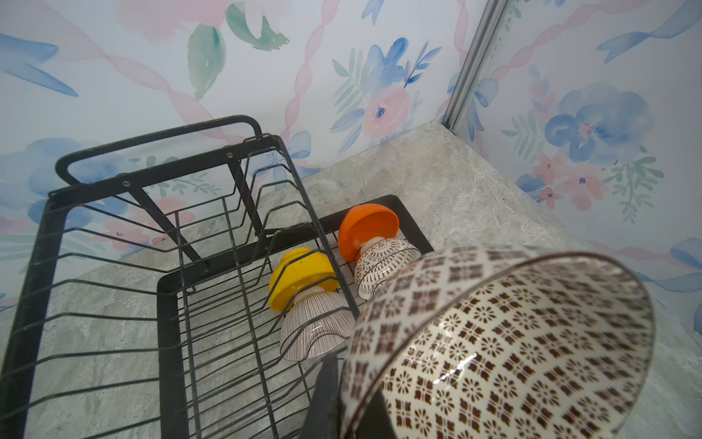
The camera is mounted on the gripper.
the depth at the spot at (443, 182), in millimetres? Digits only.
576
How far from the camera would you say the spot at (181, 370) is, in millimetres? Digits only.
336
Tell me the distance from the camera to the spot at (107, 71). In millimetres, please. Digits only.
288
